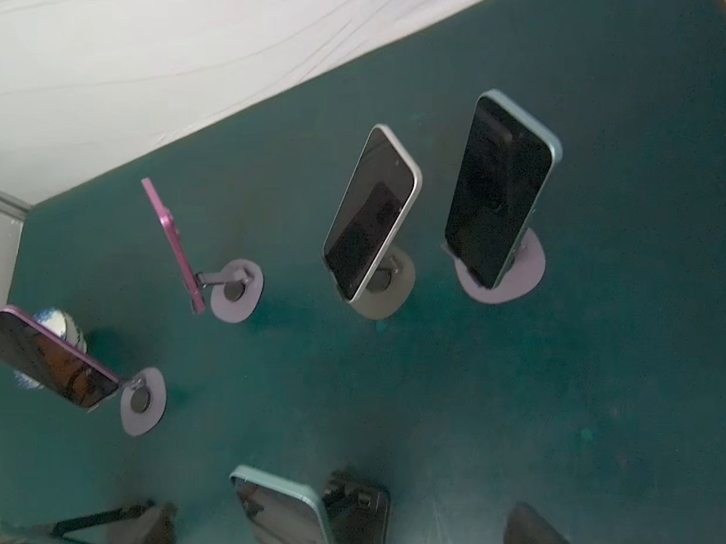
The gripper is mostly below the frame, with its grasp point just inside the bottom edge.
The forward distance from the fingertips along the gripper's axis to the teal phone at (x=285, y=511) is twelve centimetres.
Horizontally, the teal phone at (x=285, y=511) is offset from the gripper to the left.
